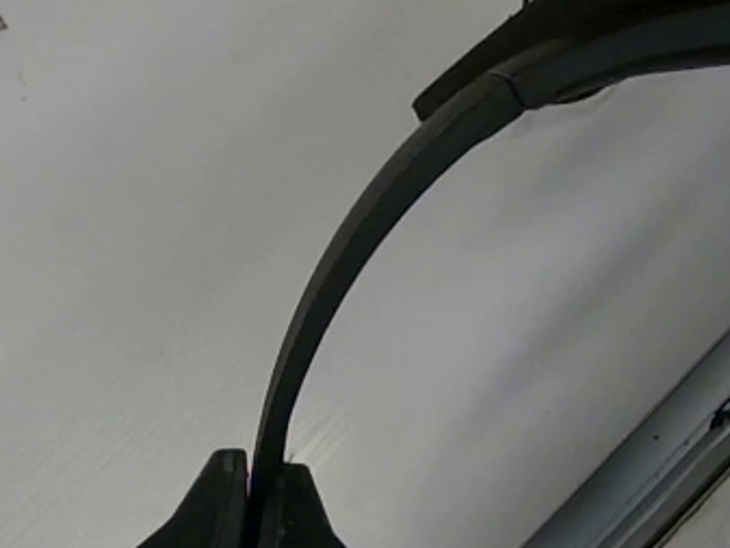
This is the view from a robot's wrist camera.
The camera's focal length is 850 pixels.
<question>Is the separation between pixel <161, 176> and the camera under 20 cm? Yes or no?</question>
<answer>No</answer>
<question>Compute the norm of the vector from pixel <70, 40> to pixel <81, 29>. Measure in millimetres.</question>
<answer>8 mm</answer>
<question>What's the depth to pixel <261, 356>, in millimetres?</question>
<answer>409 mm</answer>
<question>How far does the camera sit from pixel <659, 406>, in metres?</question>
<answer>0.399 m</answer>
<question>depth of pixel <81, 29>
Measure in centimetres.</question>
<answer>45.3 cm</answer>
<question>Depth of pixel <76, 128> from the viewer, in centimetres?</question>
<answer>44.0 cm</answer>
